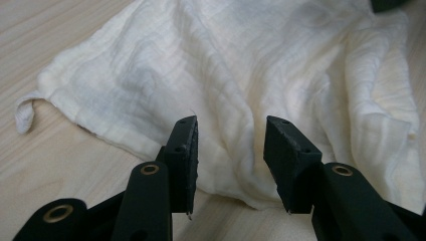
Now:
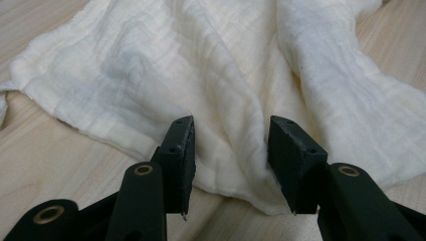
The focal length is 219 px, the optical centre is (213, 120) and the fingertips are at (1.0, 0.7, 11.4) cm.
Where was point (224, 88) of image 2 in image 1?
[223, 103]
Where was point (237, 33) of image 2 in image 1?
[237, 53]
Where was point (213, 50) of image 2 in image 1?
[215, 69]
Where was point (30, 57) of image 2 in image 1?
[55, 70]
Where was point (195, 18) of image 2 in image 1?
[200, 40]
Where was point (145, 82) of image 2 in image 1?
[156, 95]
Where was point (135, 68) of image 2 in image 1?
[147, 83]
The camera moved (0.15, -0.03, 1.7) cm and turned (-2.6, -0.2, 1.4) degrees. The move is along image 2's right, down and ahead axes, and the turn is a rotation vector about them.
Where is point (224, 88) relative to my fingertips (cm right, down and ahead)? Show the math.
In image 1: (223, 103)
Lens distortion: small
Without the rotation = (223, 103) rotated by (2.6, 0.2, -1.4) degrees = (223, 93)
Parallax in y = 93 - 88 = 5 px, too small to triangulate
Estimated depth ≈ 10.3 cm
Right of the camera = (x - centre x) × depth / focal length = (224 - 213) × 10.3 / 219 = 0.5 cm
Down from the camera = (y - centre y) × depth / focal length = (88 - 120) × 10.3 / 219 = -1.5 cm
From the fingertips = (right, down, depth) - fingertips = (0.5, -1.5, 10.3) - (1.0, 0.7, 11.4) = (-0.5, -2.2, -1.1) cm
Would the fingertips close on that exact spot? no
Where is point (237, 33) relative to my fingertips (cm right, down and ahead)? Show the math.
In image 1: (237, 53)
Lens distortion: small
Without the rotation = (237, 53) rotated by (2.6, 0.2, -1.4) degrees = (236, 41)
Parallax in y = 41 - 33 = 8 px, too small to triangulate
Estimated depth ≈ 14.5 cm
Right of the camera = (x - centre x) × depth / focal length = (237 - 213) × 14.5 / 219 = 1.6 cm
Down from the camera = (y - centre y) × depth / focal length = (33 - 120) × 14.5 / 219 = -5.8 cm
From the fingertips = (right, down, depth) - fingertips = (1.6, -5.8, 14.5) - (1.0, 0.7, 11.4) = (0.6, -6.5, 3.1) cm
Would the fingertips close on that exact spot? no
